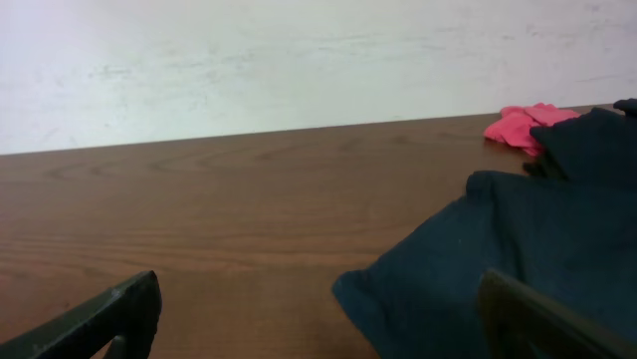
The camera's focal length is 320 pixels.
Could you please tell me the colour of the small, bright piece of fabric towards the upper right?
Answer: Pinkish red
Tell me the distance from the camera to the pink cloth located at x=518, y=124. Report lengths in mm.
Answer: 478
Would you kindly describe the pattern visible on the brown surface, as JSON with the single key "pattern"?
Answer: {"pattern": "wood grain"}
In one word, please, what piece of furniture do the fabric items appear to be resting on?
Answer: Table
